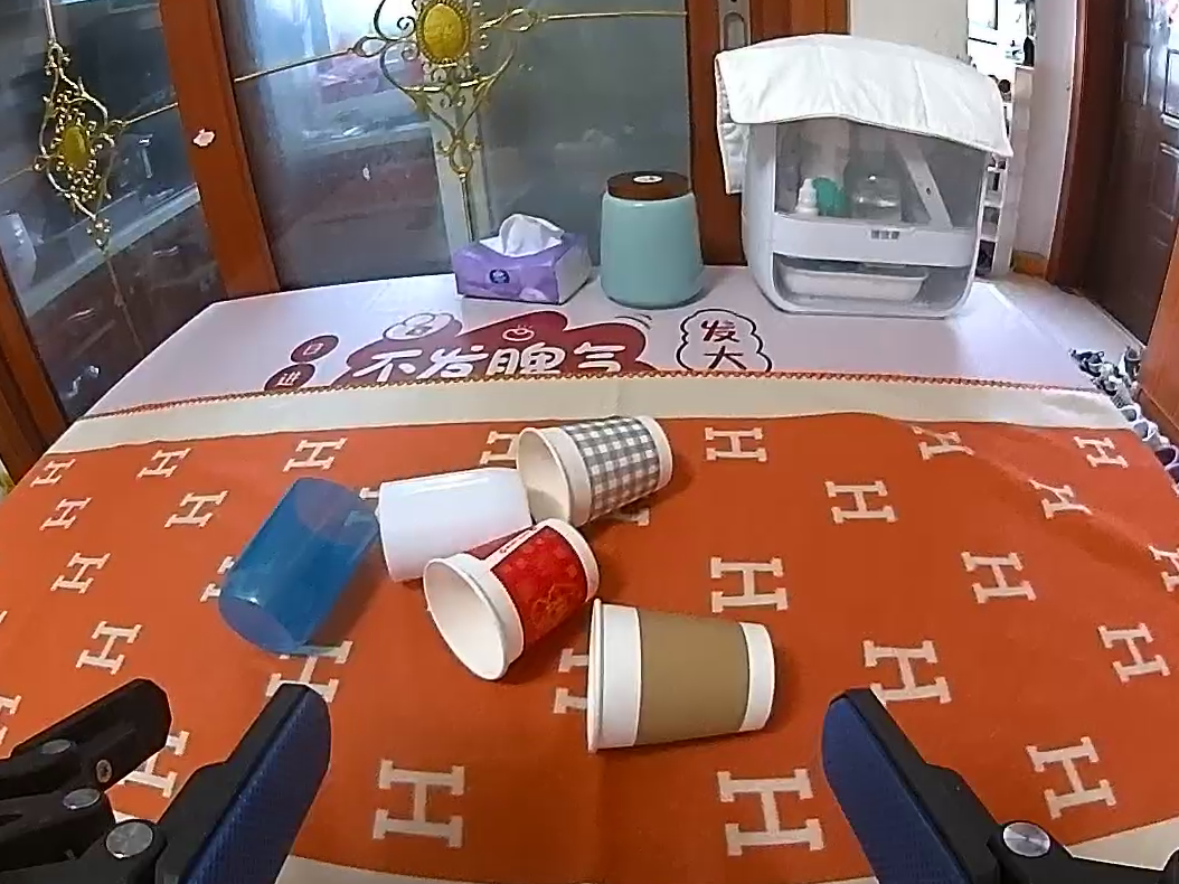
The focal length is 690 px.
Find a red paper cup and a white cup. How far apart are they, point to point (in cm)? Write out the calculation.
Red paper cup: at (505, 595), depth ≈ 35.0 cm
White cup: at (443, 514), depth ≈ 41.8 cm
Gap in the image plane ≈ 6.2 cm
Depth gap = 41.8 - 35.0 = 6.8 cm
Total distance = √(gap in the image plane² + depth gap²) = √(6.2² + 6.8²) = 9.2 cm
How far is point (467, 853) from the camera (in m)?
0.303
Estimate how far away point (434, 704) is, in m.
0.372
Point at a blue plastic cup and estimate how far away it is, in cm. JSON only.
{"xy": [294, 570], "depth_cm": 39.4}
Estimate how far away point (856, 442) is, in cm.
52.3
